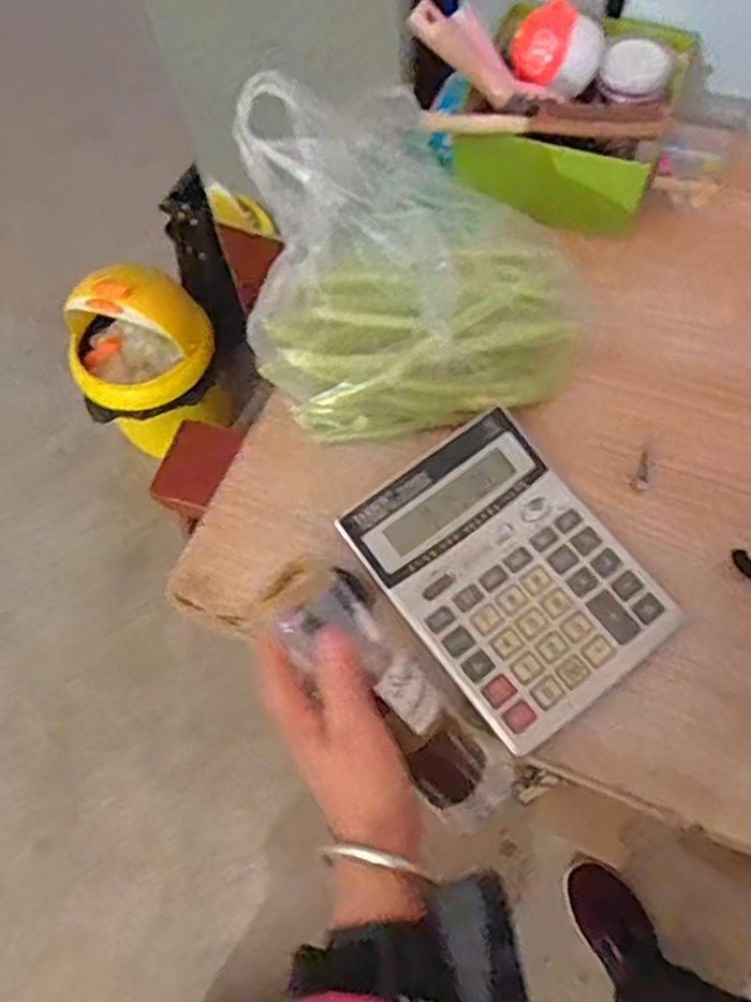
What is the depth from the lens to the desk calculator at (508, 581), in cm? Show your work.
Edge pixels: (416, 462), (602, 696)
Actual size across the line of sight: about 20.5 cm
Size in pixels = sqrt((602 - 416)^2 + (696 - 462)^2) = 299 px
Focal length: about 770 px
Distance from the camera = focal length * actual size / size in pixels = 770 * 20.5 / 299 = 52.8 cm
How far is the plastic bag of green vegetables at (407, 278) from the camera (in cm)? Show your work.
Edge pixels: (398, 89), (398, 438)
Actual size across the line of sight: about 25.4 cm
Size in pixels = 438 - 89 = 349 px
Distance from the camera = focal length * actual size / size in pixels = 770 * 25.4 / 349 = 56.0 cm
